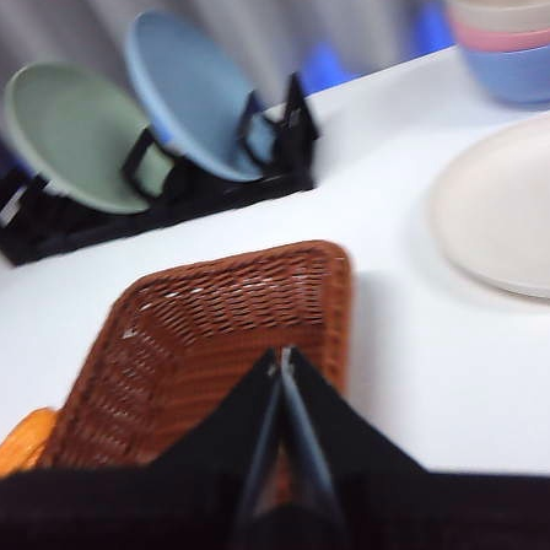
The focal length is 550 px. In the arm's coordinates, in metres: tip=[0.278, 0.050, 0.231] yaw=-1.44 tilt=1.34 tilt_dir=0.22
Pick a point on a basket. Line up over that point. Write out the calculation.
Basket: pixel (181, 336)
Going straight down, the gripper lands: below the picture
Gap right in the picture ≈ -0.156 m
Gap up in the picture ≈ 0.251 m
Picture right, in the arm's axes = (cos(yaw), sin(yaw)) = (cos(-1.44), sin(-1.44)) = (0.130, -0.991)
Picture up, in the arm's axes = (-sin(yaw), cos(yaw)) = (0.991, 0.130)
Move = gap right × picture right + gap up × picture up = -0.156 × (0.130, -0.991) + 0.251 × (0.991, 0.130) = (0.228, 0.187) m
New position = tip + move = (0.278, 0.050) + (0.228, 0.187) = (0.506, 0.237) m
Distance to move = √(0.228² + 0.187²) = 0.295 m
Lined up before moving (within 0.02 m)? 0.295 ≥ 0.02, so no
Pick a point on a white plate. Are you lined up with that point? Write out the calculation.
White plate: pixel (549, 209)
Going straight down, the gripper lands: below the picture
Gap right in the picture ≈ 0.152 m
Gap up in the picture ≈ 0.286 m
Picture right, in the arm's axes = (cos(yaw), sin(yaw)) = (cos(-1.44), sin(-1.44)) = (0.130, -0.991)
Picture up, in the arm's axes = (-sin(yaw), cos(yaw)) = (0.991, 0.130)
Move = gap right × picture right + gap up × picture up = 0.152 × (0.130, -0.991) + 0.286 × (0.991, 0.130) = (0.303, -0.113) m
New position = tip + move = (0.278, 0.050) + (0.303, -0.113) = (0.581, -0.063) m
Distance to move = √(0.303² + (-0.113)²) = 0.323 m
Lined up (within 0.02 m)? 0.323 ≥ 0.02, so no
